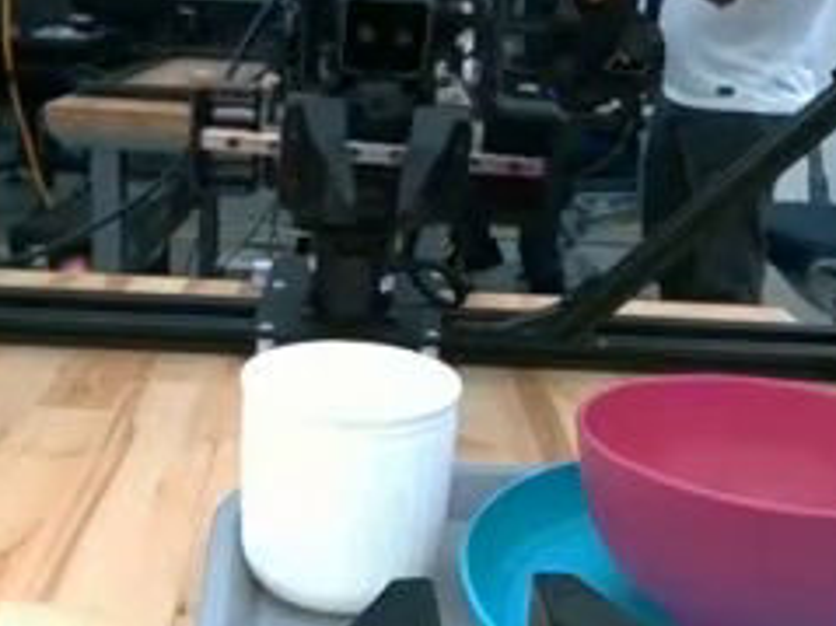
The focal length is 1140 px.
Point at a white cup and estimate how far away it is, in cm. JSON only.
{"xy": [390, 431], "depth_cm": 41.8}
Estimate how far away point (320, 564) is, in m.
0.443
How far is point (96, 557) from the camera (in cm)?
49.5
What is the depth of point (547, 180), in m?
0.598
